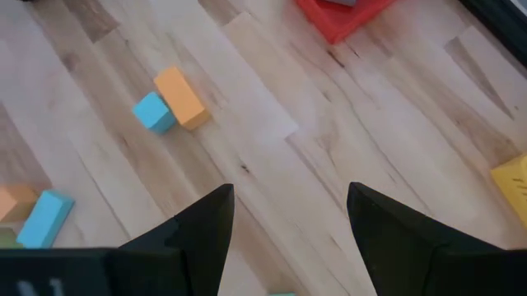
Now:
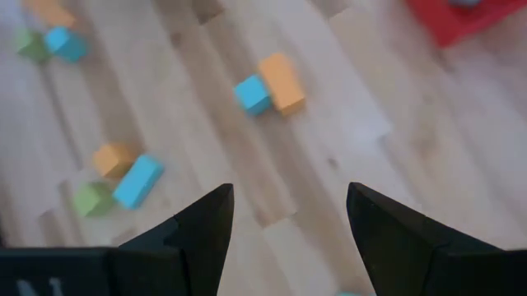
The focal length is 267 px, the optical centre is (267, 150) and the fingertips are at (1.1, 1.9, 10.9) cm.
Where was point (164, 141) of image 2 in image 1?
[70, 173]
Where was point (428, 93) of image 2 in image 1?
[327, 89]
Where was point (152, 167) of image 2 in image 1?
[59, 202]
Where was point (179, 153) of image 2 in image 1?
[88, 182]
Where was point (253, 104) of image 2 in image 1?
[154, 121]
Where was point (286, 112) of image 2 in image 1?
[192, 125]
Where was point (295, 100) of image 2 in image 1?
[196, 112]
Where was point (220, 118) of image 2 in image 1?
[126, 140]
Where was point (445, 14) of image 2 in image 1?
[322, 14]
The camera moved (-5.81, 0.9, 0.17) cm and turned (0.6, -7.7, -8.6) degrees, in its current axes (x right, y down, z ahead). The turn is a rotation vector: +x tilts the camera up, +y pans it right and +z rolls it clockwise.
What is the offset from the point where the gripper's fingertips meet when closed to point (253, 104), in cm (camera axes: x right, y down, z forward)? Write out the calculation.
Same point in image 1: (154, 121)
Lens distortion: small
With the camera's turn undone = (154, 121) rotated by (-0.6, 7.7, 8.6) degrees = (199, 112)
Parallax in x = 199 − 253 = -54 px
Pixels from centre = 199 − 267 = -68 px
Depth = (focal length × move right − pixels from centre × move ahead) ÷ parallax = (267 × (-5.81) − (-68) × 0.17) ÷ (-54) = (-1551.27 − (-11.56)) ÷ (-54) = -1539.71 ÷ (-54) = 28.5 cm
Right of the camera = (x − centre x) × depth ÷ focal length = (253 − 267) × 28.5 ÷ 267 = -1.5 cm
Down from the camera = (y − centre y) × depth ÷ focal length = (104 − 150) × 28.5 ÷ 267 = -4.9 cm
From the fingertips = (right, down, depth) − fingertips = (-1.5, -4.9, 28.5) − (1.1, 1.9, 10.9) = (-2.6, -6.8, 17.6) cm
If I closed now, would that point be between the fingertips? no
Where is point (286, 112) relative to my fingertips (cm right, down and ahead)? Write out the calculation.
Same point in image 1: (192, 125)
Lens distortion: small
With the camera's turn undone = (192, 125) rotated by (-0.6, 7.7, 8.6) degrees = (234, 120)
Parallax in x = 234 − 286 = -52 px
Pixels from centre = 234 − 267 = -33 px
Depth = (focal length × move right − pixels from centre × move ahead) ÷ parallax = (267 × (-5.81) − (-33) × 0.17) ÷ (-52) = (-1551.27 − (-5.61)) ÷ (-52) = -1545.66 ÷ (-52) = 29.7 cm
Right of the camera = (x − centre x) × depth ÷ focal length = (286 − 267) × 29.7 ÷ 267 = 2.1 cm
Down from the camera = (y − centre y) × depth ÷ focal length = (112 − 150) × 29.7 ÷ 267 = -4.2 cm
From the fingertips = (right, down, depth) − fingertips = (2.1, -4.2, 29.7) − (1.1, 1.9, 10.9) = (1.0, -6.1, 18.8) cm
If I closed now, would that point be between the fingertips? no
